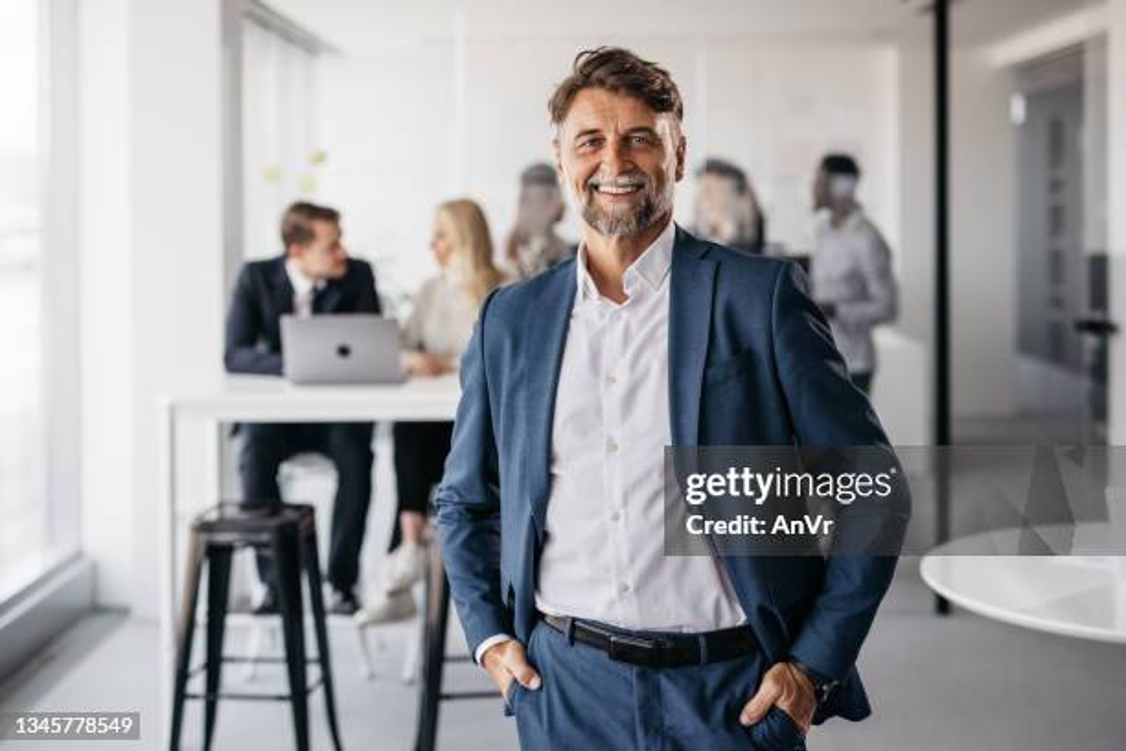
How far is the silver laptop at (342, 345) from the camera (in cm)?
365.6
